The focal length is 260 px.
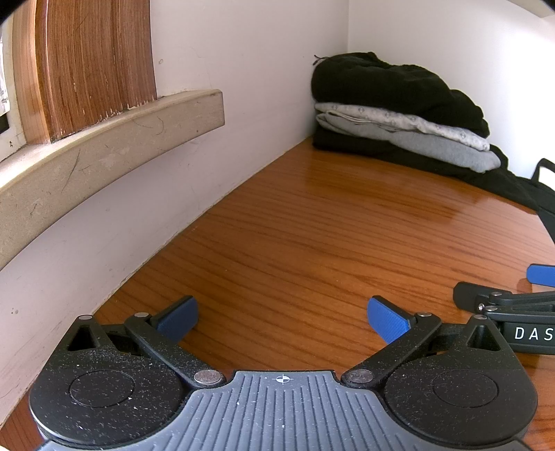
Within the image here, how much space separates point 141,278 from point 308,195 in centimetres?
18.2

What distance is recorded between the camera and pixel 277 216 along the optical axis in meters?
0.241

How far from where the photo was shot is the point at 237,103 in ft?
0.839

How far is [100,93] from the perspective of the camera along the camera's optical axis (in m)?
0.102

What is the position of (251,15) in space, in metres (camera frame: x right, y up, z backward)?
(-0.039, 0.262, -0.222)

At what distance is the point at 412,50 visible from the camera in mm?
454

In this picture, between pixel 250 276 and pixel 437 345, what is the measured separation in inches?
5.26

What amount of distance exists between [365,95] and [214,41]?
0.273 m

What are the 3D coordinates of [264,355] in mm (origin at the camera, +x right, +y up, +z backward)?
(-11, -67, -135)

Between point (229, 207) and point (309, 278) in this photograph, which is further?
point (229, 207)

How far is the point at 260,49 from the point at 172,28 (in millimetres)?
140

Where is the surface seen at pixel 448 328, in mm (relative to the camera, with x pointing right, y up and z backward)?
(60, -33, -76)

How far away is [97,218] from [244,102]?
205mm

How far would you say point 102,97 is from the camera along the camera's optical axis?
104 millimetres

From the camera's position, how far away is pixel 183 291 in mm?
170

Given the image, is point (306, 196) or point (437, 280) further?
point (306, 196)

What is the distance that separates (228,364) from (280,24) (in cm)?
39.7

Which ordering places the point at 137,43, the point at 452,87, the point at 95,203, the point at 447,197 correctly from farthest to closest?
the point at 452,87 > the point at 447,197 > the point at 95,203 > the point at 137,43

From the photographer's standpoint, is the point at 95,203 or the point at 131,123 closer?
the point at 131,123

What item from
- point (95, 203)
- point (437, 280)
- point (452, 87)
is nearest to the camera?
point (95, 203)

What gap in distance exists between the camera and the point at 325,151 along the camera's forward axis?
37.9cm

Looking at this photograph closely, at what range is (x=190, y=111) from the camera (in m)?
0.146

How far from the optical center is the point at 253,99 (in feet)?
0.919
